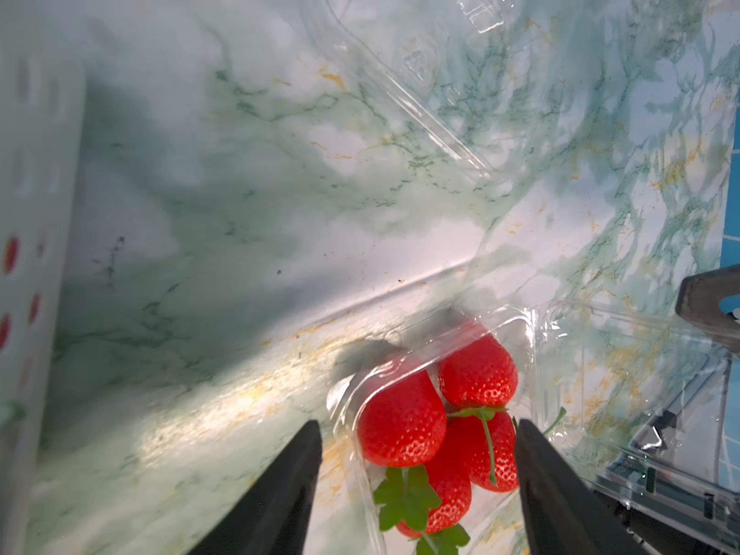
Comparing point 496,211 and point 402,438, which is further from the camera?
point 496,211

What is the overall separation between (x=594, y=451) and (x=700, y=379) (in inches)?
10.58

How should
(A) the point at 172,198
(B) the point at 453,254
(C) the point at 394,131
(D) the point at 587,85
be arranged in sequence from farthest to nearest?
(D) the point at 587,85, (B) the point at 453,254, (C) the point at 394,131, (A) the point at 172,198

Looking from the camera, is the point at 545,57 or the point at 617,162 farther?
the point at 617,162

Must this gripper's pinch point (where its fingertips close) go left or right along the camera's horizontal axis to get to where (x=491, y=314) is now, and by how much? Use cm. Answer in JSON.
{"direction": "right", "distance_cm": 6.1}

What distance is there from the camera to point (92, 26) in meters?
0.093

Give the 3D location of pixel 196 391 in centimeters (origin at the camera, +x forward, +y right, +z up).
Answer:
(12.3, -6.0, -3.8)

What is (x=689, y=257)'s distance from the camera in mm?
300

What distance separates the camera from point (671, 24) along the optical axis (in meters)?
0.210

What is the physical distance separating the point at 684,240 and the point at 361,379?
0.373 metres

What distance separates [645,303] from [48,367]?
1.293ft

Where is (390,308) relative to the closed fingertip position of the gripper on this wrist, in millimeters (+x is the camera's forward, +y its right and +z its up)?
(53, -3, 32)

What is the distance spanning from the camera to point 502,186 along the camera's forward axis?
0.543ft

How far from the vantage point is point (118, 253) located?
106mm

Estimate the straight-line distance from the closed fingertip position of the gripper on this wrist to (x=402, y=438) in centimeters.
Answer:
4.3

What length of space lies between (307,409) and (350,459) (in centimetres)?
3.7

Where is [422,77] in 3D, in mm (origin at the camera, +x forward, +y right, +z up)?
(134, 24, 84)

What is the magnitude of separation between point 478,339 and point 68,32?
0.598 feet

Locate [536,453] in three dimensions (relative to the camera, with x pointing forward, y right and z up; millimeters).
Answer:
(77, 43, -42)

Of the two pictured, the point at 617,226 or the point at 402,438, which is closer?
the point at 402,438

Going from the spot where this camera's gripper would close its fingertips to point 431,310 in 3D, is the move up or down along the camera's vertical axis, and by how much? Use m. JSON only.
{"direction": "up", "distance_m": 0.030}

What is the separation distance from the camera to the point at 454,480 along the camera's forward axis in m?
0.145

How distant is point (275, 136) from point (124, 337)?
0.078 meters

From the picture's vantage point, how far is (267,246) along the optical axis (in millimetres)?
122

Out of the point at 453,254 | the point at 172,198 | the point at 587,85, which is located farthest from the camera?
the point at 587,85

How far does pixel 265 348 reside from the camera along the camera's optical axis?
5.10 inches

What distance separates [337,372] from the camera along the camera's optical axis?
14.4cm
